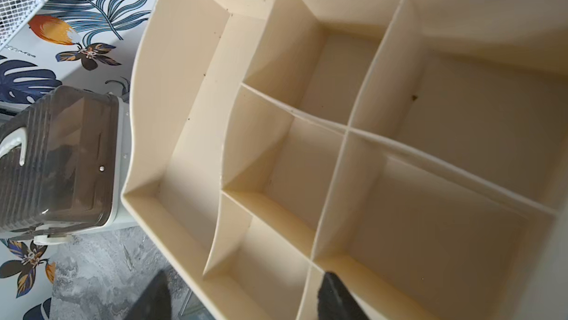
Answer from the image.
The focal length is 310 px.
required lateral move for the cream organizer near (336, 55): Right.
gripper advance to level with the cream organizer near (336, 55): 4 inches.
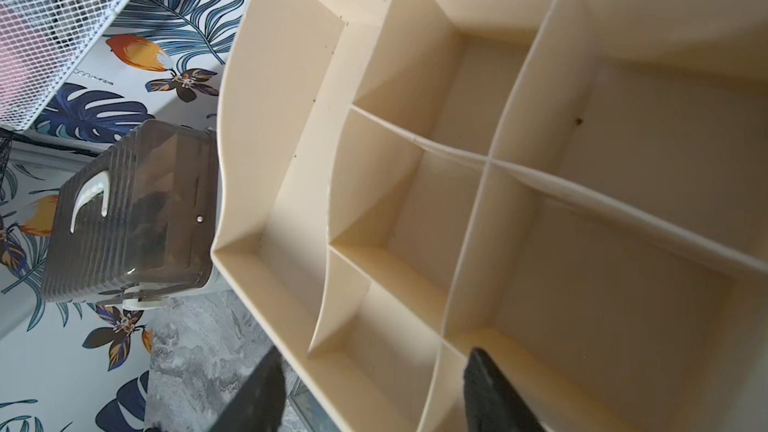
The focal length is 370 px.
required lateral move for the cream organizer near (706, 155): Right.
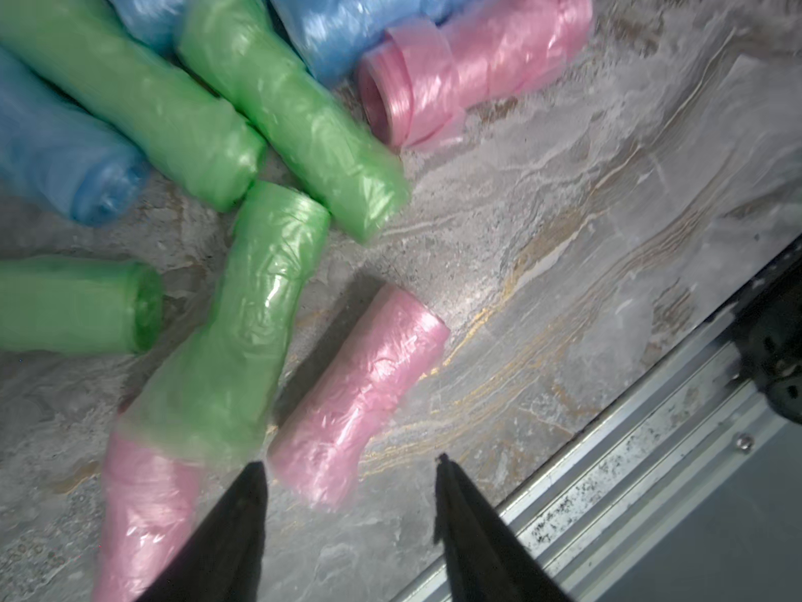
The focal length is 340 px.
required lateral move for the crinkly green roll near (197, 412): Left.
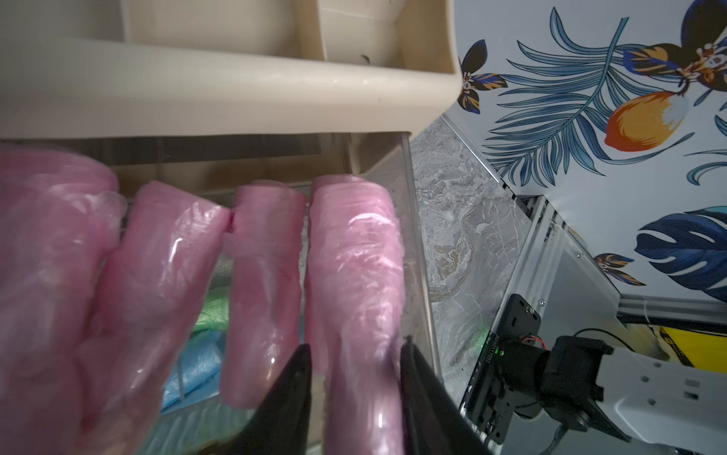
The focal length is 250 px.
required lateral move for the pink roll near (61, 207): Left.
